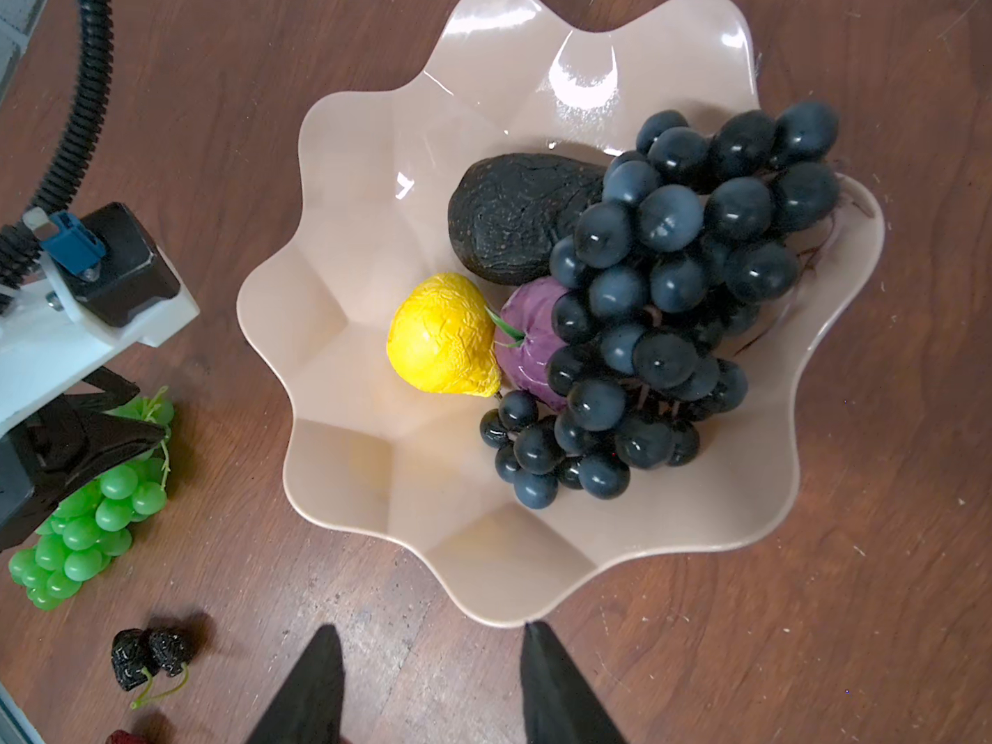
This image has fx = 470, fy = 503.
Q1. If the gripper stays where it is, which is farther from its fingertips, the purple fruit at x=520, y=352 or the bowl at x=369, y=439?
A1. The bowl

Q2. Please identify whether the dark grapes or the avocado is farther from the gripper's fingertips.
A2. The avocado

Q3. Would a person carrying the dark grapes over to the lemon have to move it toward the right or the left side of the photo?
A3. Left

Q4. To head to the lemon, should the avocado move down or up in the image?
A4. Down

